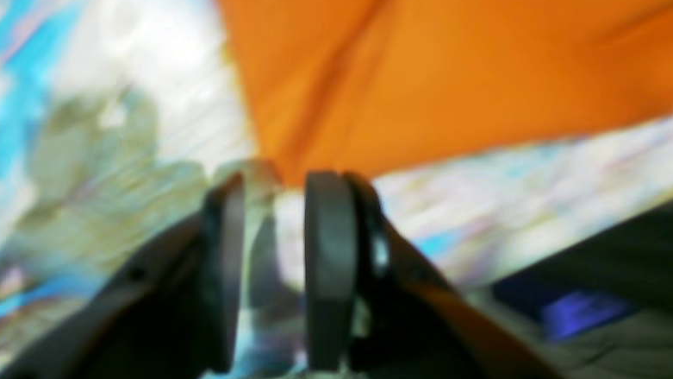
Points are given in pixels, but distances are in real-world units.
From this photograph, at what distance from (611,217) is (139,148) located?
0.19 metres

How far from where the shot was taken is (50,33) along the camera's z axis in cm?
15.0

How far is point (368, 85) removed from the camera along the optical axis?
0.17m

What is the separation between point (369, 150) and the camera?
0.17m

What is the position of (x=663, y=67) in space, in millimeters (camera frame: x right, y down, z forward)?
(127, -47, 201)

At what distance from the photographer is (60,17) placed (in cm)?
15.0

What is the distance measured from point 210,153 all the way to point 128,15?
5.1 cm

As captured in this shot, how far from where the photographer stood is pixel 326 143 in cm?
16.9

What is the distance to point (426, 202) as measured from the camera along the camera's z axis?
0.602 feet

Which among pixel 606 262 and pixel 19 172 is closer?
pixel 19 172

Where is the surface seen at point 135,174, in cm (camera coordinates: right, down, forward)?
(-7.0, -0.5, 15.8)

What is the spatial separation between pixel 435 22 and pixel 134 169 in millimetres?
118

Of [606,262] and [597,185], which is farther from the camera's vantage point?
[606,262]

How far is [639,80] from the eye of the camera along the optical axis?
19.9 centimetres

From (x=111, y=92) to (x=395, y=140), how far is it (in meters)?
0.10

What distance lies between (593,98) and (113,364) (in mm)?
194

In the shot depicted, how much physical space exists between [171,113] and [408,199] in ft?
0.30

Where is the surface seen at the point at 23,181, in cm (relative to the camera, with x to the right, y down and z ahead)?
(-10.7, -0.3, 15.1)

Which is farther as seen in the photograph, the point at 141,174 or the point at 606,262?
the point at 606,262

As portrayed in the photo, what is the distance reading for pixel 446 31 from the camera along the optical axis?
0.584 feet

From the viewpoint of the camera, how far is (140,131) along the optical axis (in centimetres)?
15.7
